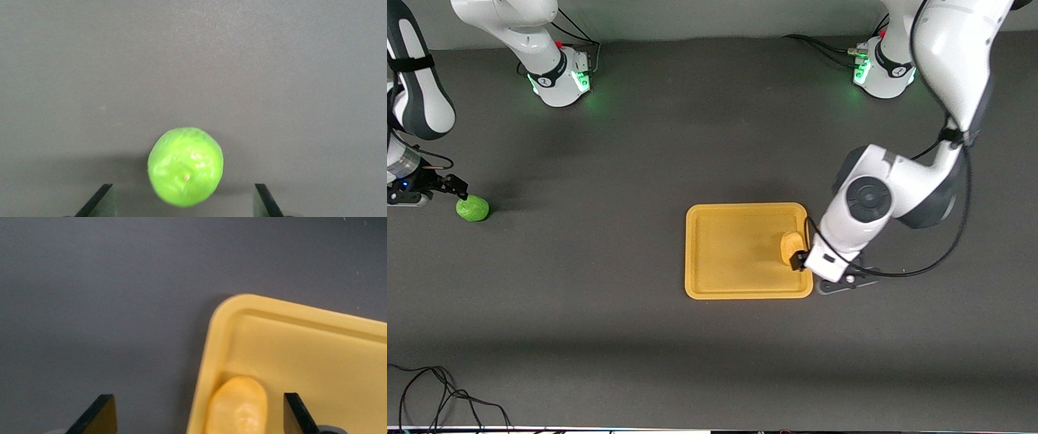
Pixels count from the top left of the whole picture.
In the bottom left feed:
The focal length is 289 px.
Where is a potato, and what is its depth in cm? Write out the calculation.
Pixel: (236, 419)
Endpoints: (206, 419), (266, 427)
Size in the image = sqrt((266 - 206)^2 + (427 - 419)^2) = 61 px
Real size: about 5.9 cm
Depth = focal length * real size / size in the image = 289 * 5.9 / 61 = 28.0 cm
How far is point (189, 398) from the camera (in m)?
0.32
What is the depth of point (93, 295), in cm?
30.9
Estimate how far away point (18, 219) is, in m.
0.30
